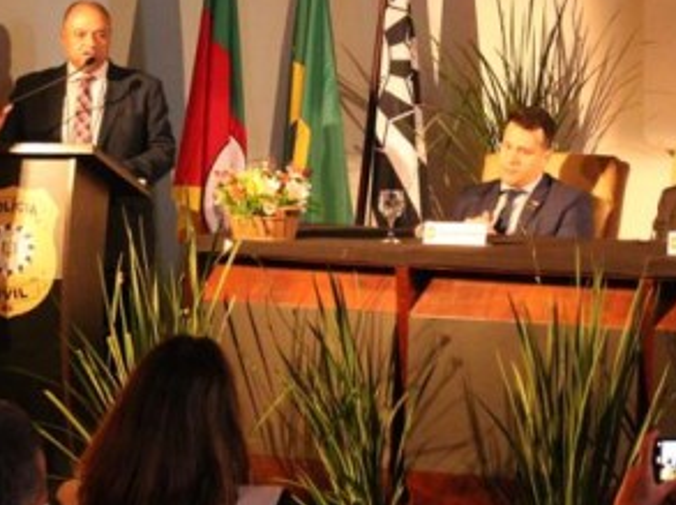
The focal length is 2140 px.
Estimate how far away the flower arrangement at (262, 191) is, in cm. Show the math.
Opposite edges: (213, 191), (310, 191)
Actual size ~ 23.7 cm
Size in pixels = 310 - 213 = 97 px
Distance = focal length * actual size / size in pixels = 2140 * 23.7 / 97 = 522.9 cm
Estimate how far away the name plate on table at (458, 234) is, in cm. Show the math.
Opposite edges: (416, 233), (491, 233)
Actual size ~ 17.6 cm
Size in pixels = 491 - 416 = 75 px
Distance = focal length * actual size / size in pixels = 2140 * 17.6 / 75 = 502.2 cm
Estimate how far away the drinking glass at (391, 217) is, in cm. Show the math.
Opposite edges: (391, 188), (391, 239)
Actual size ~ 12.2 cm
Size in pixels = 239 - 188 = 51 px
Distance = focal length * actual size / size in pixels = 2140 * 12.2 / 51 = 511.9 cm
